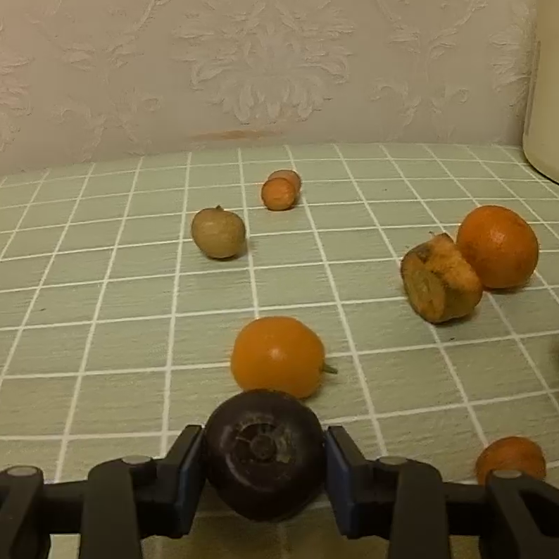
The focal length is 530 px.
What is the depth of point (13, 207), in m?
0.333
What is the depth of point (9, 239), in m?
0.300
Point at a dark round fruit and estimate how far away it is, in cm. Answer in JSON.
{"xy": [265, 457], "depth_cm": 13.5}
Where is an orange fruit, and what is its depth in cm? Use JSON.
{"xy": [496, 239], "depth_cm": 22.4}
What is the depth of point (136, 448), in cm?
17.4
